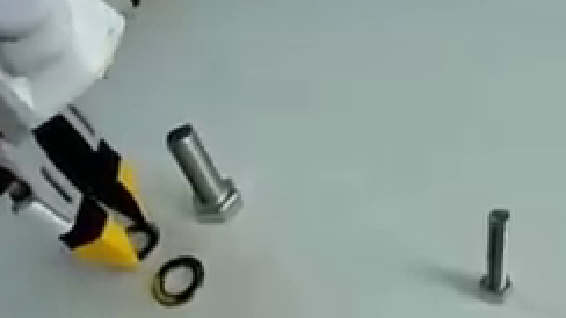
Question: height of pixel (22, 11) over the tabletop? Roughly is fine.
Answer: 0.19 meters

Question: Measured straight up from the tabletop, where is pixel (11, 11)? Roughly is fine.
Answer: 0.19 meters

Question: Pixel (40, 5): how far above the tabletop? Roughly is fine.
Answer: 0.19 meters

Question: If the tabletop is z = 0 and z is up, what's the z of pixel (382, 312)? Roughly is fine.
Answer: 0.00 meters

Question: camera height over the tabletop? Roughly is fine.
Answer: 0.22 meters

